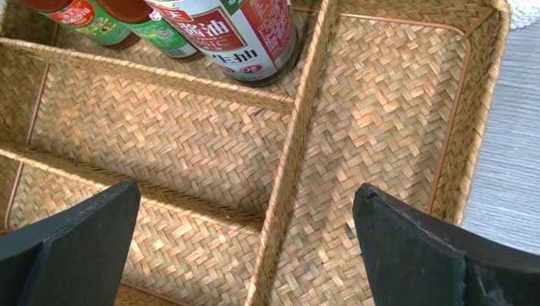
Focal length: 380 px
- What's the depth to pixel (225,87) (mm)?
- 239 millimetres.
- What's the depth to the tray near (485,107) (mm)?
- 208 millimetres.
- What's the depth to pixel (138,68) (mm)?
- 252 millimetres.
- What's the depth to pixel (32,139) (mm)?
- 335 millimetres.
